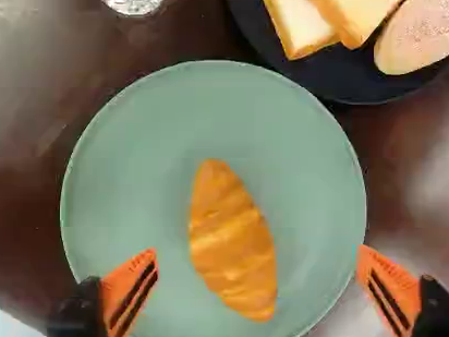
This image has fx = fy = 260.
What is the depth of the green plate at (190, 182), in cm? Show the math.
Physical size ≈ 25.6 cm
Edge pixels: (114, 98), (316, 321)
Apparent size = √((316 - 114)² + (321 - 98)²) = 301 px
Distance from the camera = focal length × physical size / apparent size = 260 × 25.6 / 301 = 22.1 cm
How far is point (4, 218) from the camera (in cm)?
20.6
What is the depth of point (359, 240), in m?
0.242
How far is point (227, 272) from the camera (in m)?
0.194
